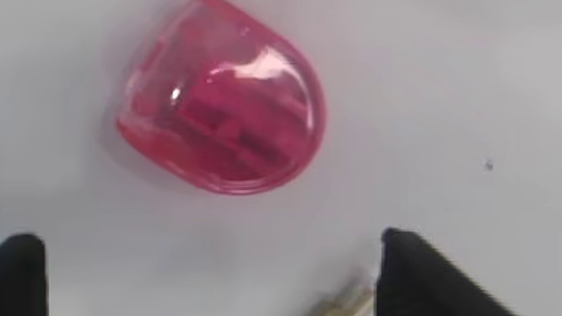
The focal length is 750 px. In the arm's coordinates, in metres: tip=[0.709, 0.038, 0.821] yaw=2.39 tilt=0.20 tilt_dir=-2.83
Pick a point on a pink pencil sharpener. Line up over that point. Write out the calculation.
Pink pencil sharpener: at (222, 95)
Going straight down, the gripper lands at: (188, 182)
Offset right in the image: about 0.005 m
Offset up in the image: about 0.024 m
Image right, in the arm's axes = (cos(yaw), sin(yaw)) = (cos(2.39), sin(2.39)) = (-0.731, 0.683)
Image up, in the arm's axes = (-sin(yaw), cos(yaw)) = (-0.683, -0.731)
Move = offset right * image right + offset up * image up = 0.005 * (-0.731, 0.683) + 0.024 * (-0.683, -0.731) = (-0.020, -0.014) m
Target = tip + move = (0.709, 0.038) + (-0.020, -0.014) = (0.689, 0.024) m
Length of the move = sqrt((-0.020)^2 + (-0.014)^2) = 0.024 m
Lined up already (within 0.02 m)? 0.024 >= 0.02, so no
